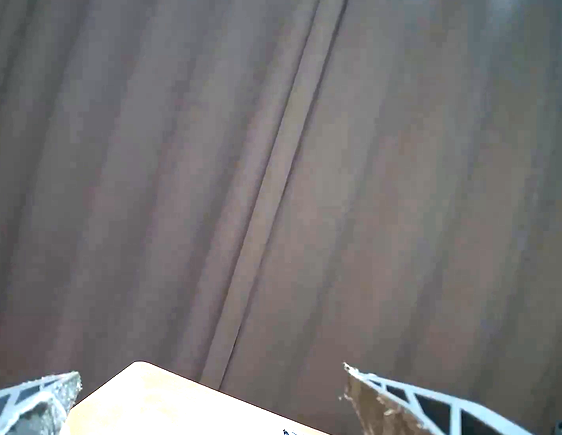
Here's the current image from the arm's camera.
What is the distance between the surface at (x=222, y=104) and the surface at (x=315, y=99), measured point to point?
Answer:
Straight-line distance, the surface at (x=222, y=104) to the surface at (x=315, y=99): 25.3 centimeters.
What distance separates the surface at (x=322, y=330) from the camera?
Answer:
The image puts the surface at (x=322, y=330) at a depth of 104.2 centimeters.
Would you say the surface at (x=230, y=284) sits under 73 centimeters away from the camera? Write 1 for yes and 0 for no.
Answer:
0
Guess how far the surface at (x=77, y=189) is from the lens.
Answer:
From the look of it, the surface at (x=77, y=189) is 108.9 centimeters from the camera.
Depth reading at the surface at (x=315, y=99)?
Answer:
The surface at (x=315, y=99) sits 108.3 centimeters from the camera.
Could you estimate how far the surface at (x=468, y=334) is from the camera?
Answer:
The range from the camera to the surface at (x=468, y=334) is 101.3 centimeters.
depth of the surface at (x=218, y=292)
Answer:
The surface at (x=218, y=292) has a depth from the camera of 105.5 centimeters.
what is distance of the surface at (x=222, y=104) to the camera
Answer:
Looking through the camera, the surface at (x=222, y=104) is about 109.0 centimeters away.
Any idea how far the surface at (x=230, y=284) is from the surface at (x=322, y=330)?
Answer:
The surface at (x=230, y=284) and the surface at (x=322, y=330) sit about 28.4 centimeters from each other.
